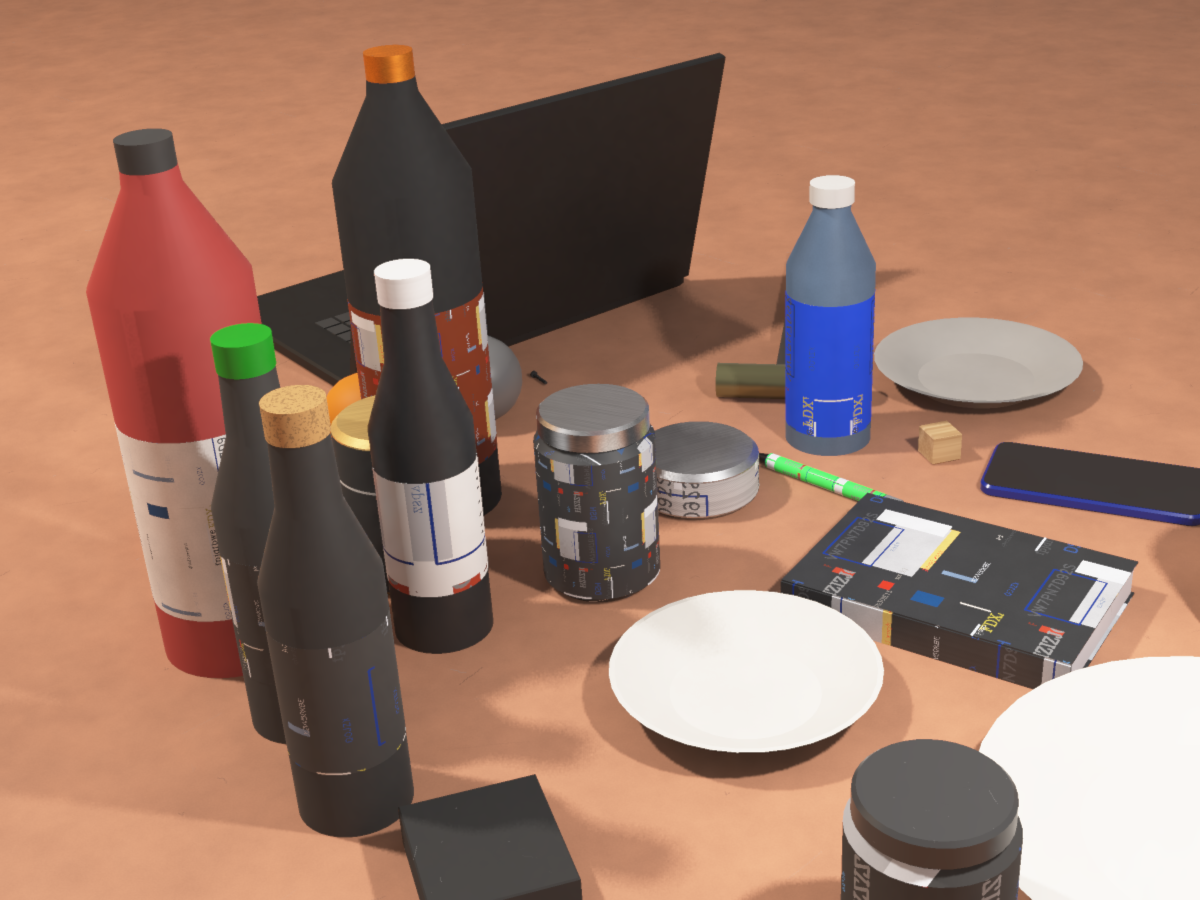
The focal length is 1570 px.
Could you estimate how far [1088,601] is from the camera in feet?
2.951

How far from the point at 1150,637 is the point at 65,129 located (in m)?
1.559

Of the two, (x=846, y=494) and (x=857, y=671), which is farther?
(x=846, y=494)

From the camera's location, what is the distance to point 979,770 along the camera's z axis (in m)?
0.667

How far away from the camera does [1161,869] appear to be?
0.735m

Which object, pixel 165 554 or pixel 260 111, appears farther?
pixel 260 111

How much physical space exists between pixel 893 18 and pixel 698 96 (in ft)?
3.641

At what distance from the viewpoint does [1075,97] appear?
1880 millimetres

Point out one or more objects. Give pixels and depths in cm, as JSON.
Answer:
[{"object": "book", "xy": [966, 590], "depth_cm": 91.6}, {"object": "plate", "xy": [746, 671], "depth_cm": 88.9}]

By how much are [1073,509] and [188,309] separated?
58.2 centimetres

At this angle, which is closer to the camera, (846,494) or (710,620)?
(710,620)

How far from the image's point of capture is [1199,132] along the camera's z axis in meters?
1.734

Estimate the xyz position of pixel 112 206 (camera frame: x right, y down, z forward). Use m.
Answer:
(-0.529, -0.264, 1.704)

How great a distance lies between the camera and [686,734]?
82.6 centimetres

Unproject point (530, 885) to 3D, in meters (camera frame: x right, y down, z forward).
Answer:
(-0.032, 0.199, 0.718)

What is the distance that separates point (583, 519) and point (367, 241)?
21.8 centimetres

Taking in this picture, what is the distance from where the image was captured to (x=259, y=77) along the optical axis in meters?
2.174

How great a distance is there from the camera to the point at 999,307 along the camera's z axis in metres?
1.336
